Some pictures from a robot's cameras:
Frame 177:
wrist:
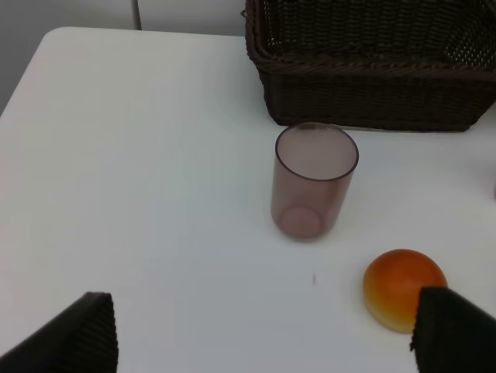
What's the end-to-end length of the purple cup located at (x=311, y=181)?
Somewhere around 11.0cm.
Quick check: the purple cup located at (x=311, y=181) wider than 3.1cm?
yes
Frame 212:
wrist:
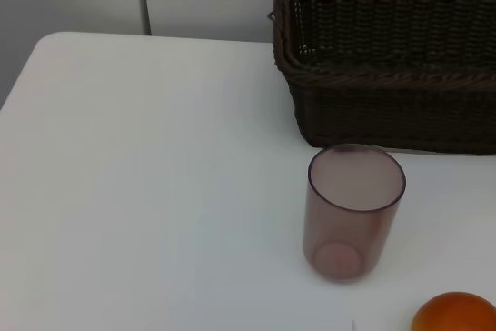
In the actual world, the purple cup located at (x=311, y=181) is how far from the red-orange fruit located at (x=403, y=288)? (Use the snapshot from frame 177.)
It comes to 11.3cm.
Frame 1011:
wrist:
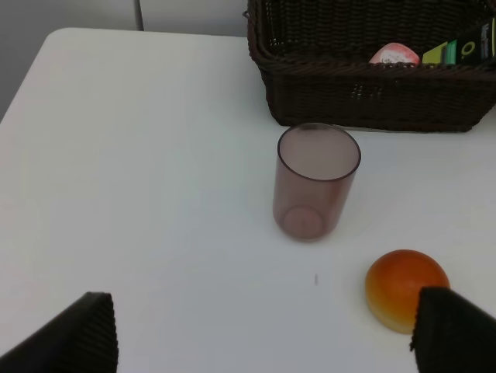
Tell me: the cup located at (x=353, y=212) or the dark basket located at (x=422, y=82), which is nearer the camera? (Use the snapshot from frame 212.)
The cup is closest.
